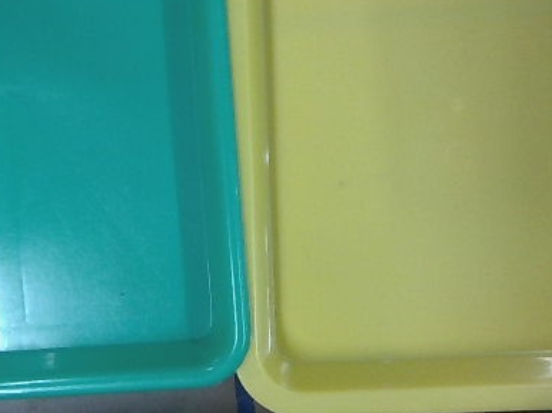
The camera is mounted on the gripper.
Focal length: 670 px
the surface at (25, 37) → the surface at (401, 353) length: 275 mm
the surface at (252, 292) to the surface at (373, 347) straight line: 83 mm
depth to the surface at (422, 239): 384 mm
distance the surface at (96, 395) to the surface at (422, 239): 205 mm
